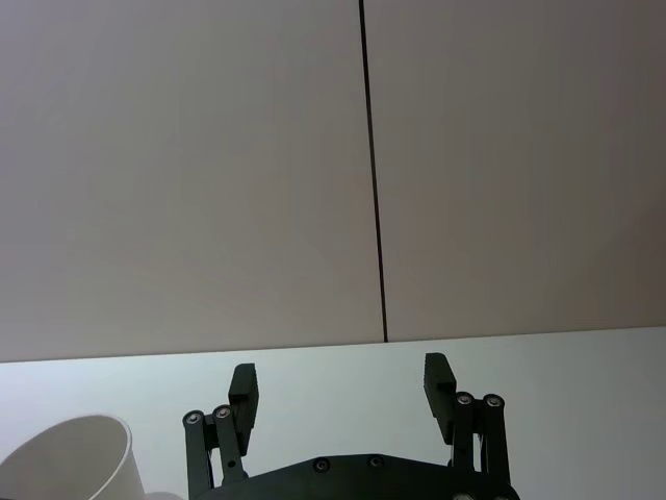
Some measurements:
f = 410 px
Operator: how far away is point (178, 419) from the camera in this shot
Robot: About 17.6 inches from the camera.
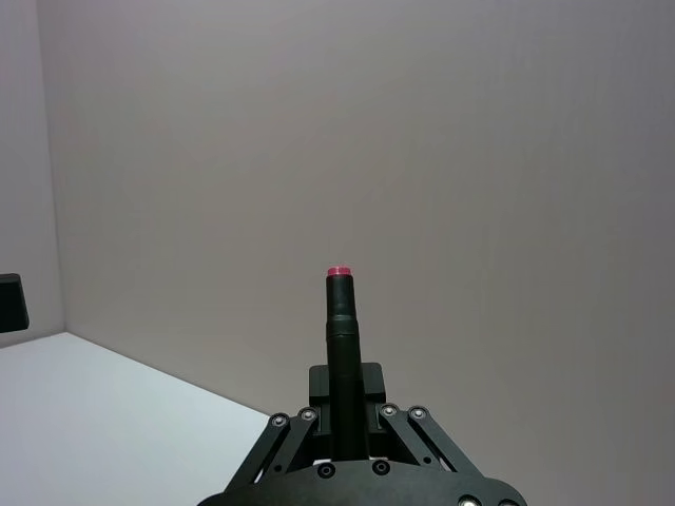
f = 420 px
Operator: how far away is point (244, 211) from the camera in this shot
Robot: About 20.3 inches from the camera.
